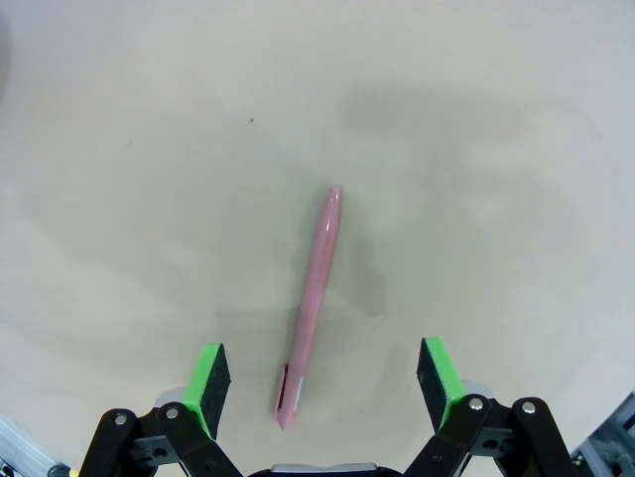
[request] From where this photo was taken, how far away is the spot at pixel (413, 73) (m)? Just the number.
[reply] 0.134
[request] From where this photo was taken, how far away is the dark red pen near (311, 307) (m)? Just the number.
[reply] 0.168
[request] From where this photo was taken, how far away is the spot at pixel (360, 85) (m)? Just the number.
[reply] 0.137
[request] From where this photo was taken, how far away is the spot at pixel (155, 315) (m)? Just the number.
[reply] 0.179
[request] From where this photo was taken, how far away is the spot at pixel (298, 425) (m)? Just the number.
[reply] 0.202
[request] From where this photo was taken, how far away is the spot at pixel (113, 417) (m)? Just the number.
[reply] 0.086
